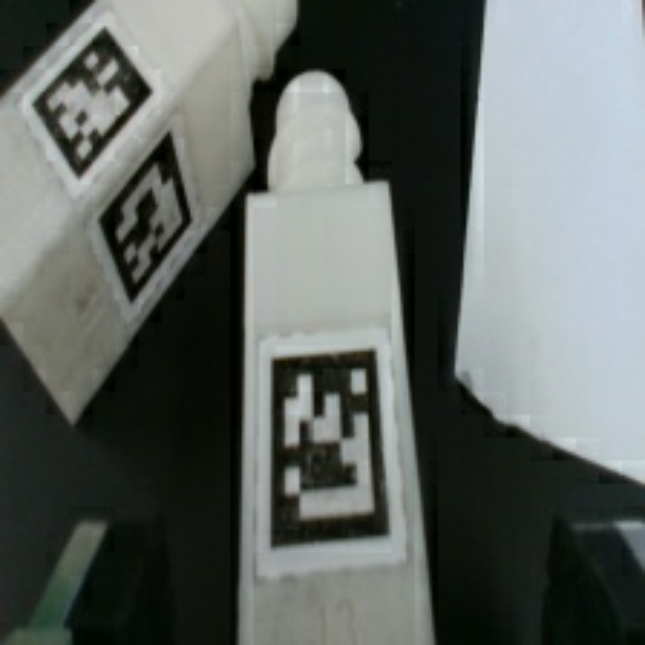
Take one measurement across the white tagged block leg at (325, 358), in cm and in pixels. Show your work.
Physical size ≈ 3.0 cm
Edges: (246, 358), (404, 358)
Apparent size = 404 - 246 = 158 px
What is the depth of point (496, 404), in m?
0.114
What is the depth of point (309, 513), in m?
0.076
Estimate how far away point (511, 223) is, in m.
0.131
